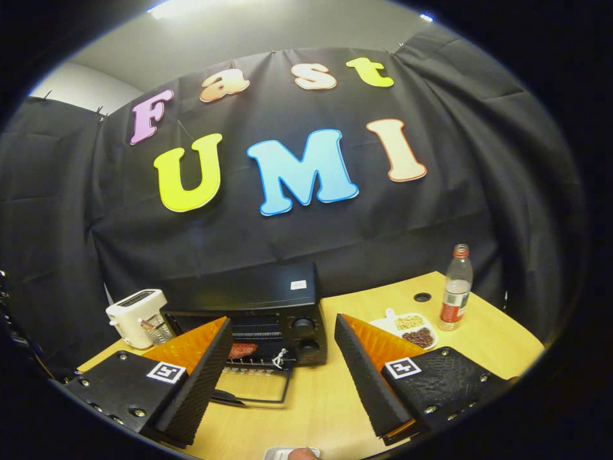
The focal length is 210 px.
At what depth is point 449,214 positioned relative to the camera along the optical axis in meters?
0.632

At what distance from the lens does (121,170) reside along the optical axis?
2.071 ft

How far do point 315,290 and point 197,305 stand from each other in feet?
0.743

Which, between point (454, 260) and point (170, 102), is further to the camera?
point (170, 102)

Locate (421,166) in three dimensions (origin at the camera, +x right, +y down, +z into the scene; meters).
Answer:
(0.427, -0.261, 0.635)

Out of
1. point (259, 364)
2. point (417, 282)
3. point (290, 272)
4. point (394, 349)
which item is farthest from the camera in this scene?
point (417, 282)

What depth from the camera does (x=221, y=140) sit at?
65.6 centimetres

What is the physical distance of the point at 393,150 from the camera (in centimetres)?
64.0

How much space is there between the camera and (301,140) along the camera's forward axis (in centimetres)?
65.2

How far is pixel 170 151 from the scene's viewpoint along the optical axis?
2.126 feet

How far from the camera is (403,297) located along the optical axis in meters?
0.528

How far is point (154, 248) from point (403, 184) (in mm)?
999

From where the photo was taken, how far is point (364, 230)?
25.70 inches

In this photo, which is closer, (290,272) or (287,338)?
(287,338)

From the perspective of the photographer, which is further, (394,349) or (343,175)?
(343,175)

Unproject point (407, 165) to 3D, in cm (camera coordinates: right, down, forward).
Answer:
(36.6, -25.9, 63.8)

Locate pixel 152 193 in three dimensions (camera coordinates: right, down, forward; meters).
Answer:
(-0.624, -0.176, 0.655)

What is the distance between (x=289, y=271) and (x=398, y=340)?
0.396 meters

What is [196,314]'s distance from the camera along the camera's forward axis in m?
0.309

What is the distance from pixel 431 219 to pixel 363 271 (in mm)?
328

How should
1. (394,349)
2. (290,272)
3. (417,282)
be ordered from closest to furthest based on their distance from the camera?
(394,349) < (290,272) < (417,282)

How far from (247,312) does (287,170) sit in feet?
1.695

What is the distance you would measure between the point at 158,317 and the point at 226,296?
32.9 cm
